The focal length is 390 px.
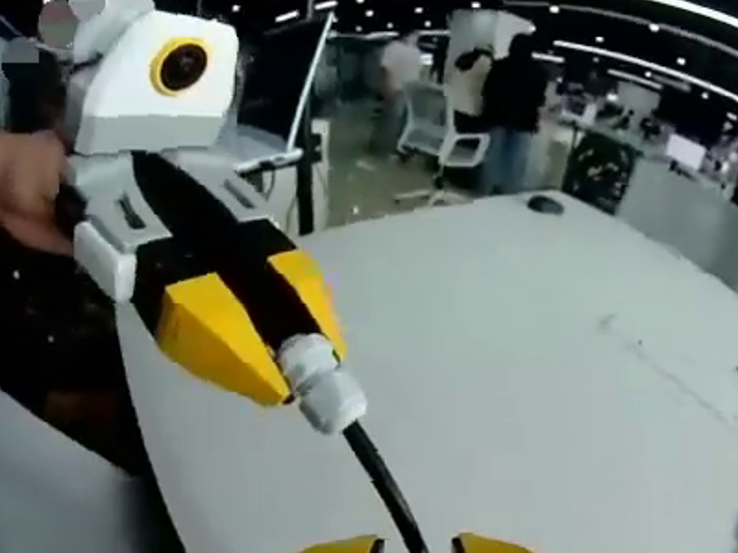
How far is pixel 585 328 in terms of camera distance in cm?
49.2

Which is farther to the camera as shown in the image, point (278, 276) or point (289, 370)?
point (278, 276)

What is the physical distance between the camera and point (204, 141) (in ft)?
0.59

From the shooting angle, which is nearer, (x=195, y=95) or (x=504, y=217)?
(x=195, y=95)

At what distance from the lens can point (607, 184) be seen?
229.5 cm

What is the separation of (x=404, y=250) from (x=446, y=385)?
1.014 feet

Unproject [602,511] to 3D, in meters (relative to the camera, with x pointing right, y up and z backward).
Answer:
(0.204, -0.198, -0.251)

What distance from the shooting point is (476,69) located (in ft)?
9.73

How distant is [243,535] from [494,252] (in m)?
0.60

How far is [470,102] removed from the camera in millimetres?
3027

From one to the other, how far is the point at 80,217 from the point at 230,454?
252 millimetres

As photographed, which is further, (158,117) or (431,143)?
(431,143)

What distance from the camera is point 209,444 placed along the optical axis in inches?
12.02

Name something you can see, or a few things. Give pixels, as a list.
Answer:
- cable (389, 485)

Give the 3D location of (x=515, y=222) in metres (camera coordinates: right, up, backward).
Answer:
(0.319, 0.127, -0.824)

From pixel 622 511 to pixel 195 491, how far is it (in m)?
0.38

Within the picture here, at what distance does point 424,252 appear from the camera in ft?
2.14

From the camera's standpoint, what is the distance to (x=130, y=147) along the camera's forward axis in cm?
14.9
